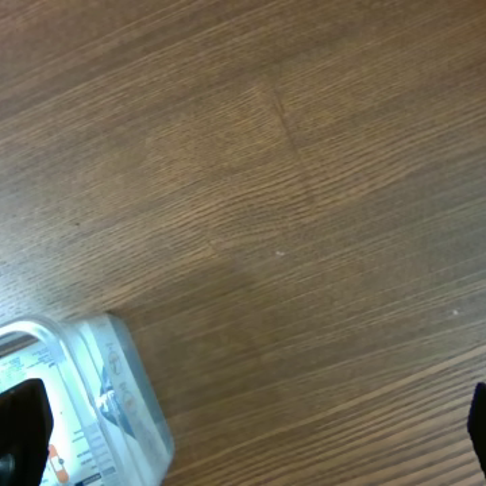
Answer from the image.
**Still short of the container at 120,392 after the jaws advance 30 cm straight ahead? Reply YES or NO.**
NO.

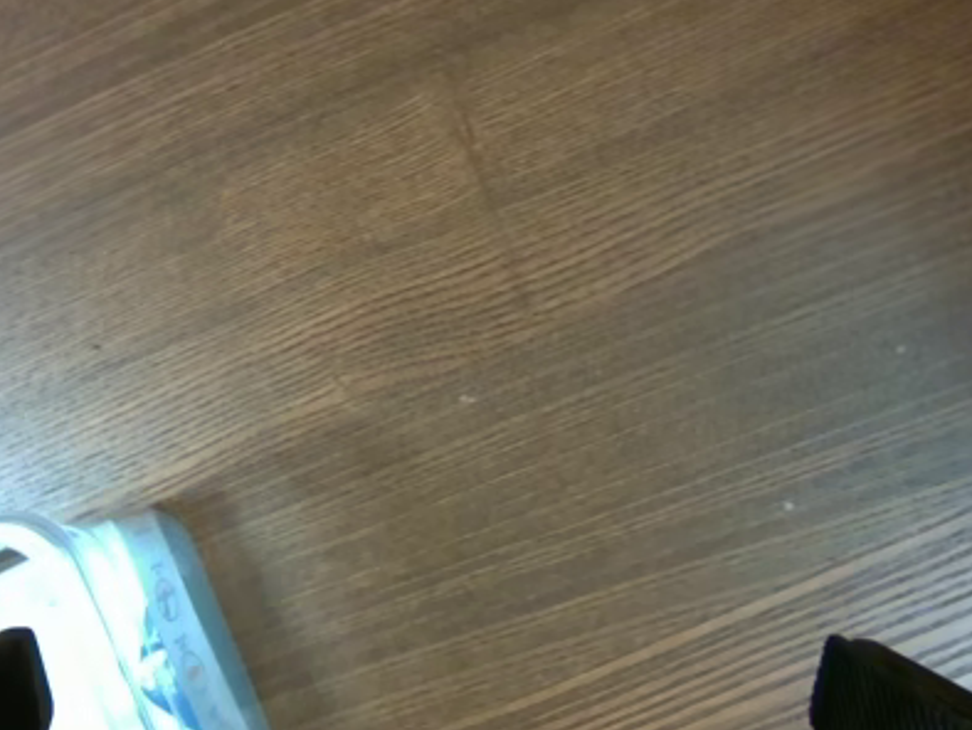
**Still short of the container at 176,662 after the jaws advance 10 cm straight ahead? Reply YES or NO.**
YES.

